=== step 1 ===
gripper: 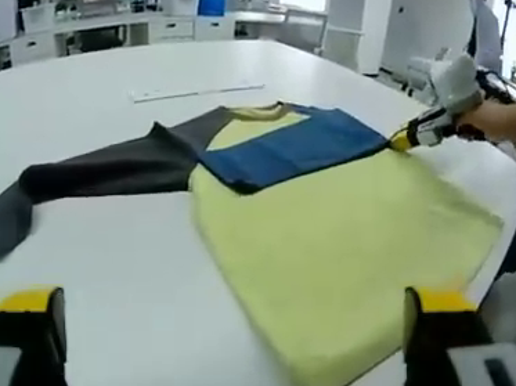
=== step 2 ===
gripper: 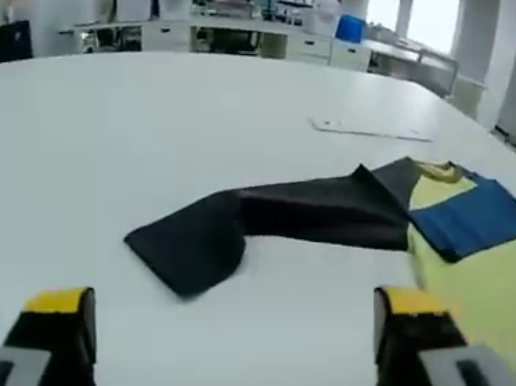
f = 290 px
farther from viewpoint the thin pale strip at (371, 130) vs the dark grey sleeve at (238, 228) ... the thin pale strip
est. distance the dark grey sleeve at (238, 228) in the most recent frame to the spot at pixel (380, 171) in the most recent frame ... 26.0 cm
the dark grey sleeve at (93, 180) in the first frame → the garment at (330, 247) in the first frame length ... 25.7 cm
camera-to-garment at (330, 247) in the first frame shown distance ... 26.9 cm
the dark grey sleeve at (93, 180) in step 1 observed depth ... 28.7 cm
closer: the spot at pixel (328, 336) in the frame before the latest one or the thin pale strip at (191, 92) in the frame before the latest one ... the spot at pixel (328, 336) in the frame before the latest one
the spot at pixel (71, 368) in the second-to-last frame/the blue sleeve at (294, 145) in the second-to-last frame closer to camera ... the spot at pixel (71, 368) in the second-to-last frame
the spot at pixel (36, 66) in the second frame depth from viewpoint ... 75.0 cm
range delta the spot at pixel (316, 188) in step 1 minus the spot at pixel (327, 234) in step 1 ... 5.9 cm
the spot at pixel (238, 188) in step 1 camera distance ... 32.3 cm
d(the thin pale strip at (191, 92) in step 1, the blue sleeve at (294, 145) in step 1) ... 27.7 cm
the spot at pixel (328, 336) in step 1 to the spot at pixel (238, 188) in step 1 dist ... 18.6 cm
